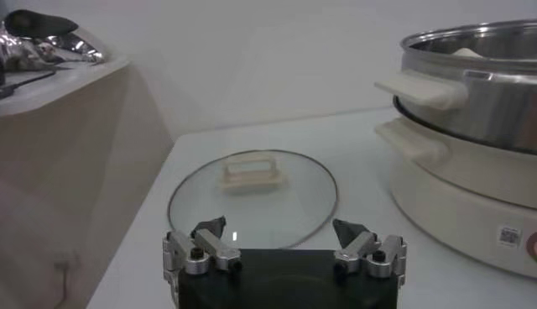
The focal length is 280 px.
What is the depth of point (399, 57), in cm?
66.7
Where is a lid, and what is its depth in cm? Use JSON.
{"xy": [252, 201], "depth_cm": 45.0}
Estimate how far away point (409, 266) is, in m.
0.320
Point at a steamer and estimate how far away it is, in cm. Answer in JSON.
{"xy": [478, 101], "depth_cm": 24.0}
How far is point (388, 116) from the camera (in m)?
0.680
